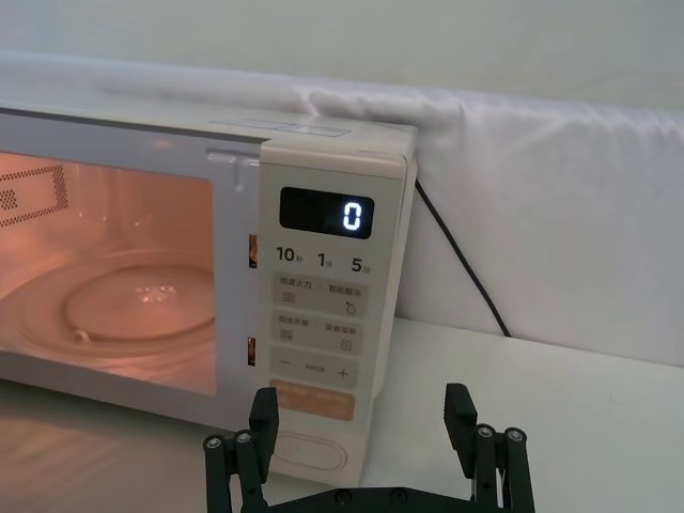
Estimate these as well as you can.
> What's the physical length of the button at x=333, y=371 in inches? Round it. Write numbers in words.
two inches
